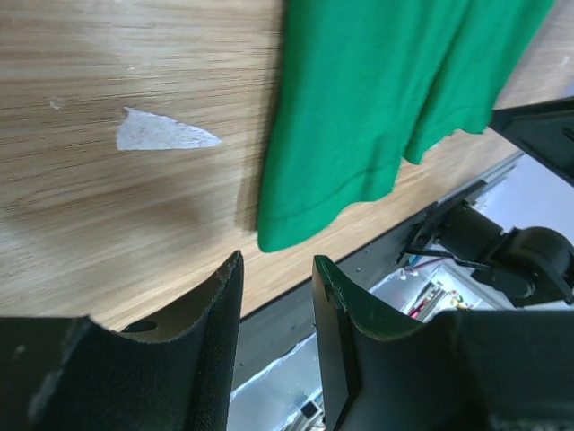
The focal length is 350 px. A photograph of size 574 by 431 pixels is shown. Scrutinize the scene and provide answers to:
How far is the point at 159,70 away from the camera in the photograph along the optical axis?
91 millimetres

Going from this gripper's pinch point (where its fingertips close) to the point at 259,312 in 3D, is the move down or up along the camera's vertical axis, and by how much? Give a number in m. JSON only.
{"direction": "down", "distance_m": 0.046}

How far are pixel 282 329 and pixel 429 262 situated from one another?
306mm

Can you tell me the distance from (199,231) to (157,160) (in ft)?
0.140

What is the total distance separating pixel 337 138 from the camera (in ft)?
0.522

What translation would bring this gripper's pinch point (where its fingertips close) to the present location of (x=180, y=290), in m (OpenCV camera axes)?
(-0.045, 0.015, 0.011)

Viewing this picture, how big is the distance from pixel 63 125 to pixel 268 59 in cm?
6.3

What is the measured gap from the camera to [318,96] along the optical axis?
131 mm

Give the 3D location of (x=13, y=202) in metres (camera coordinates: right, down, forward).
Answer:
(-0.068, -0.004, 0.086)

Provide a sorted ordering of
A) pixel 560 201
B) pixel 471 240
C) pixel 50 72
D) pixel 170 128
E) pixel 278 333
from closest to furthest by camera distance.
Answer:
pixel 50 72 → pixel 170 128 → pixel 278 333 → pixel 471 240 → pixel 560 201

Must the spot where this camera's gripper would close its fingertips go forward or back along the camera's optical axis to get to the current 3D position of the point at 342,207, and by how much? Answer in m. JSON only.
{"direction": "forward", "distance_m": 0.050}

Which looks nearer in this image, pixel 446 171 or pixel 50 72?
pixel 50 72

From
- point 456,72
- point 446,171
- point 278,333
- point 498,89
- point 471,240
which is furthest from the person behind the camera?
point 471,240

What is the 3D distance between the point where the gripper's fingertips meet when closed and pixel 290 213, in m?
0.025

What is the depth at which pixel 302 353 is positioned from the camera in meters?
0.386

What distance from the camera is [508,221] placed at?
695mm

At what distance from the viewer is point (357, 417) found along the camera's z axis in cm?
6.9

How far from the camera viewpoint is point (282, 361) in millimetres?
348

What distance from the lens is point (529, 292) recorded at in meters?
0.372

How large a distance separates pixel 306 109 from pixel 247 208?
5.1 cm

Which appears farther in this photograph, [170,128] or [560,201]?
[560,201]

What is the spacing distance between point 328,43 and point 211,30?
0.043 metres

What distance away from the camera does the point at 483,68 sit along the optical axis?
22.2cm

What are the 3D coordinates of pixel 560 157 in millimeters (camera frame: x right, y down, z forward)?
(192, -42, 245)

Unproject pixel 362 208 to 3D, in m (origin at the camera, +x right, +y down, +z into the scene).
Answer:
(0.054, -0.006, 0.256)
